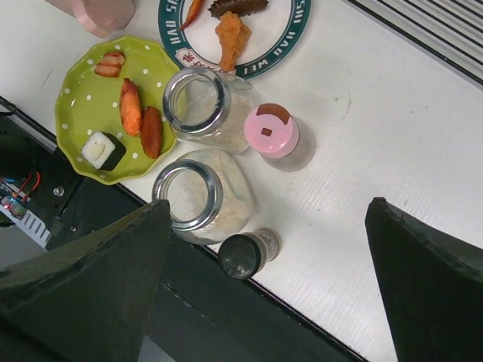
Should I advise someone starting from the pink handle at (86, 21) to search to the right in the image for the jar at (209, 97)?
Yes
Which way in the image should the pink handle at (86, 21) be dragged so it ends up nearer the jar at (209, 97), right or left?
Right
